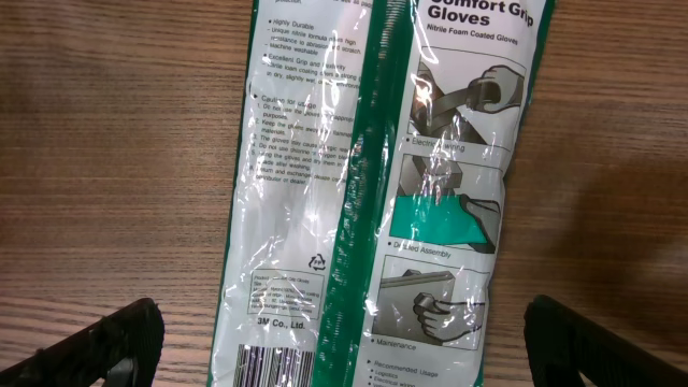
Which way do you tap the barcode, left or right in this view, to open the gap between it and the package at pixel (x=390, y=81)? left
Drawing a vertical divider line midway between the package and the barcode, which side of it is the barcode on, right or left? left
In pixel coordinates where y counts downward from the top row, which of the barcode or the package has the smaller y value? the package
